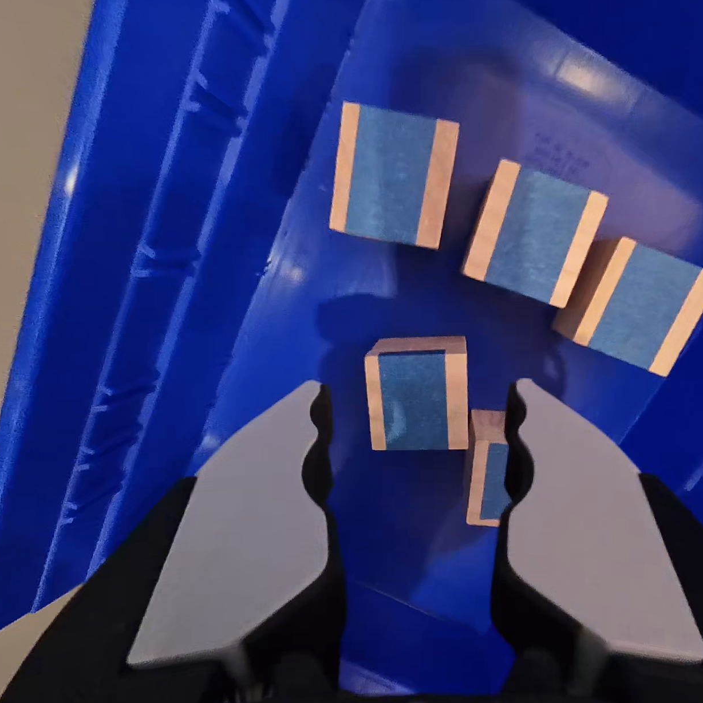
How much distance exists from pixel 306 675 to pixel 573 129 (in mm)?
203

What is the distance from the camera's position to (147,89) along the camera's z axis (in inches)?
4.93

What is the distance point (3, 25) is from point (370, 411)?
20.9 cm

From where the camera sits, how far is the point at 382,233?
0.167 meters

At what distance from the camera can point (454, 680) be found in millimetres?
202

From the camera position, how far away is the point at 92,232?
0.129 metres

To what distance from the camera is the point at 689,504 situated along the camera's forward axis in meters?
0.144

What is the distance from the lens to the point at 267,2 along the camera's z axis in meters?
0.147

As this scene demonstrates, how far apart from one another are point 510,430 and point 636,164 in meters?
0.135

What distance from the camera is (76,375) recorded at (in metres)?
0.147

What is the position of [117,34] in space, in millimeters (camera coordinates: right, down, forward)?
(-45, -62, 113)

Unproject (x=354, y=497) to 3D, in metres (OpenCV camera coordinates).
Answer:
(0.005, 0.077, 0.230)

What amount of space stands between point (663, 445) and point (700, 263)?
78 millimetres

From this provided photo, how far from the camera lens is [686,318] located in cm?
14.9

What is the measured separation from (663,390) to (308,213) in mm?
174

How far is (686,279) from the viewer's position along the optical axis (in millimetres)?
147

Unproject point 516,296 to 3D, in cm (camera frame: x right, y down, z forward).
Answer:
(7.5, -2.2, 19.7)
